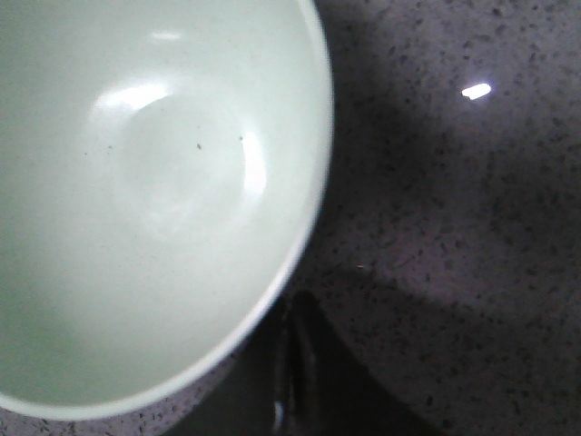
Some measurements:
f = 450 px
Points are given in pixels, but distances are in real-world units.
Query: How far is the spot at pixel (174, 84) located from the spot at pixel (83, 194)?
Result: 5.1 centimetres.
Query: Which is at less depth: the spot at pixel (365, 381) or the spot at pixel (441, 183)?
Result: The spot at pixel (365, 381).
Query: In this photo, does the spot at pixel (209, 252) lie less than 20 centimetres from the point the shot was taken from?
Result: Yes.
